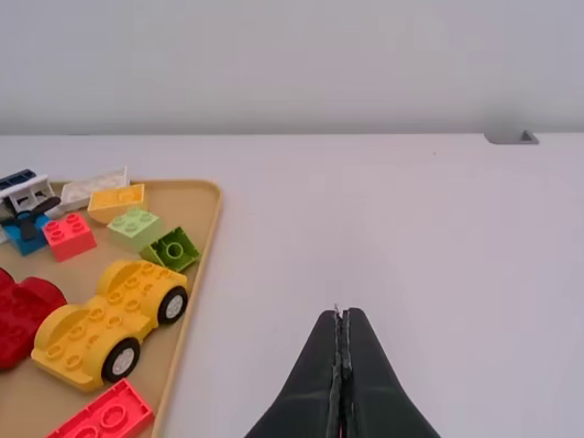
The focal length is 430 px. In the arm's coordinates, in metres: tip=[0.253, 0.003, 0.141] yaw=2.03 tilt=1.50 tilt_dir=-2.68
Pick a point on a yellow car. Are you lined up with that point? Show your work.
Yellow car: at (85, 340)
Where the gripper would land if lowered vertically: below the image
Gap right in the image ≈ -0.162 m
Gap up in the image ≈ 0.119 m
Image right, in the arm's axes = (cos(yaw), sin(yaw)) = (cos(2.03), sin(2.03)) = (-0.443, 0.896)
Image up, in the arm's axes = (-sin(yaw), cos(yaw)) = (-0.896, -0.443)
Move = gap right × image right + gap up × image up = -0.162 × (-0.443, 0.896) + 0.119 × (-0.896, -0.443) = (-0.035, -0.198) m
Goal = tip + move = (0.253, 0.003) + (-0.035, -0.198) = (0.218, -0.195) m
Distance to move = √((-0.035)² + (-0.198)²) = 0.201 m
Lined up (within 0.02 m)? 0.201 ≥ 0.02, so no
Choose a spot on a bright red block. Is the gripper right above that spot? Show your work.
Bright red block: at (109, 415)
Where the gripper would land if lowered vertically: below the image
Gap right in the image ≈ -0.131 m
Gap up in the image ≈ 0.079 m
Image right, in the arm's axes = (cos(yaw), sin(yaw)) = (cos(2.03), sin(2.03)) = (-0.443, 0.896)
Image up, in the arm's axes = (-sin(yaw), cos(yaw)) = (-0.896, -0.443)
Move = gap right × image right + gap up × image up = -0.131 × (-0.443, 0.896) + 0.079 × (-0.896, -0.443) = (-0.013, -0.152) m
Goal = tip + move = (0.253, 0.003) + (-0.013, -0.152) = (0.240, -0.149) m
Distance to move = √((-0.013)² + (-0.152)²) = 0.153 m
Lined up (within 0.02 m)? 0.153 ≥ 0.02, so no
